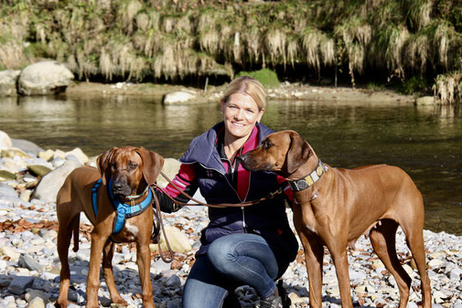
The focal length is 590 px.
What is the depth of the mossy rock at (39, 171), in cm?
885.2
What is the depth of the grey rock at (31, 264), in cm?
502.3
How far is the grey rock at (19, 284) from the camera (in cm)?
446.5
